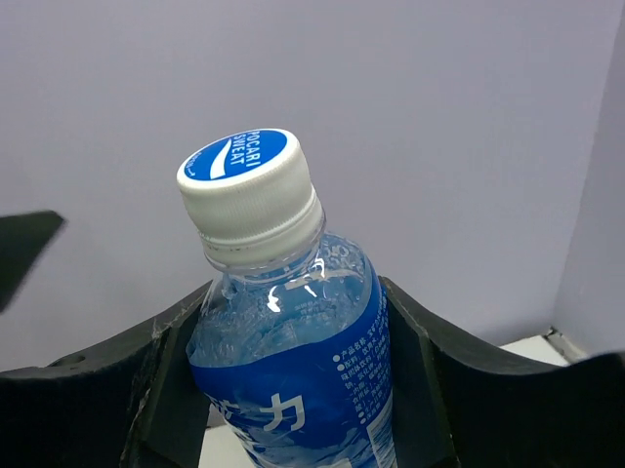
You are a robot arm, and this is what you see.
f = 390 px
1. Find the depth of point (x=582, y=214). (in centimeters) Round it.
Around 59 centimeters.
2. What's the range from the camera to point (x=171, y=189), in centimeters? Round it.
44 centimeters.
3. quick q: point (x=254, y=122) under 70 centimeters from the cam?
yes
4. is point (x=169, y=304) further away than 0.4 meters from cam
yes
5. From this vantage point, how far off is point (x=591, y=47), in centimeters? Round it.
Somewhere near 47 centimeters.
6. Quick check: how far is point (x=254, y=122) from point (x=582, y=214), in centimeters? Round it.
Approximately 52 centimeters.
